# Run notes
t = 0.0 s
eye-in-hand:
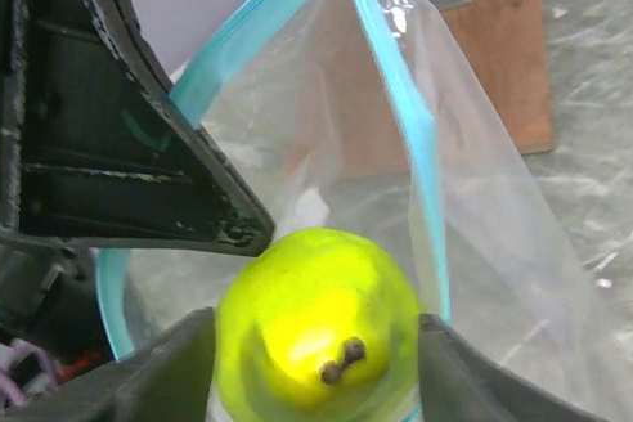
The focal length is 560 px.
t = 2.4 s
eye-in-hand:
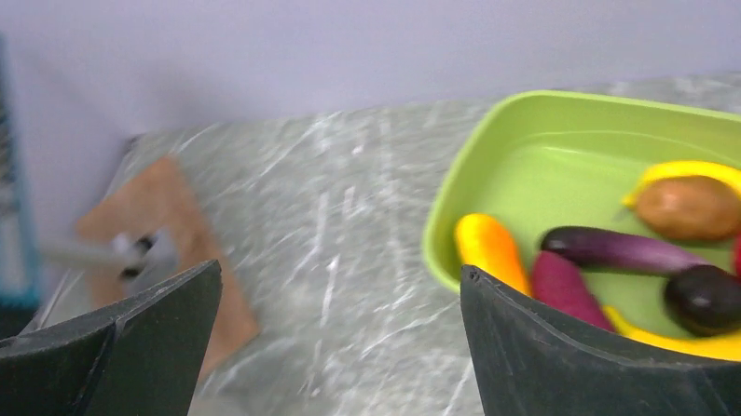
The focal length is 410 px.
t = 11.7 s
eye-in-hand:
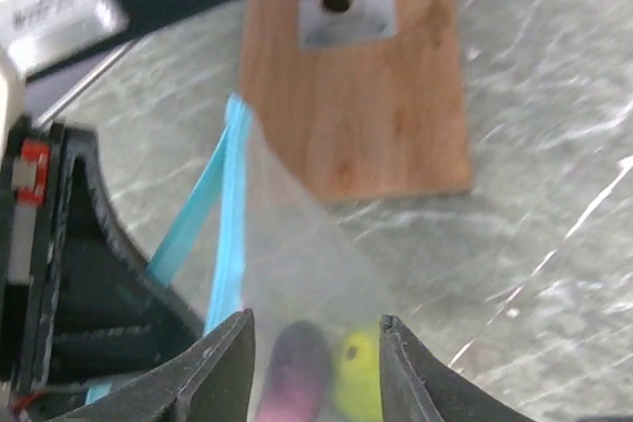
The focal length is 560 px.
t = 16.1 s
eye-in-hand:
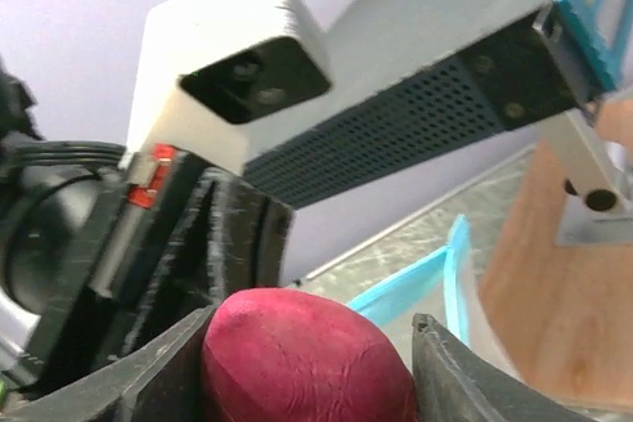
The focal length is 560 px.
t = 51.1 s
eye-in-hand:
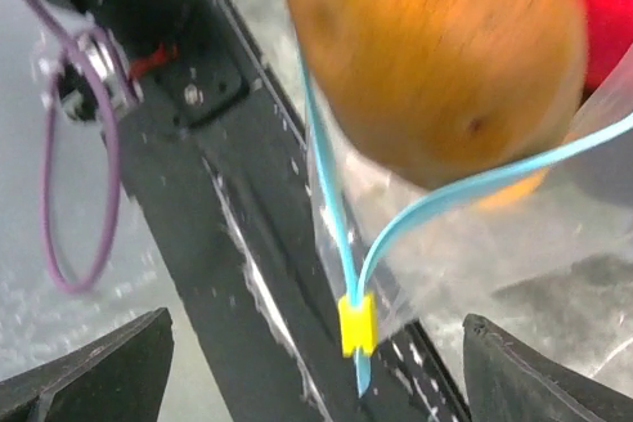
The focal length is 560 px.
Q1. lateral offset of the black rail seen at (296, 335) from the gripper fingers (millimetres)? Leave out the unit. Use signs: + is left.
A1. 18

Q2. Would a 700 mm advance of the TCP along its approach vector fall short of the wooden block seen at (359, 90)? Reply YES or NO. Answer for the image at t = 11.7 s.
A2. NO.

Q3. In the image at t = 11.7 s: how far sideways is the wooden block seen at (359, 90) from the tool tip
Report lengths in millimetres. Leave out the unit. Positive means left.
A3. -27

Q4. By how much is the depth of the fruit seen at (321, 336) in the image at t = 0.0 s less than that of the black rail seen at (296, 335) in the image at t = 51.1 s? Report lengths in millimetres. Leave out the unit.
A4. 185

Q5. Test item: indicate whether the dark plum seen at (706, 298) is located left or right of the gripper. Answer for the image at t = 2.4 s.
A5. right

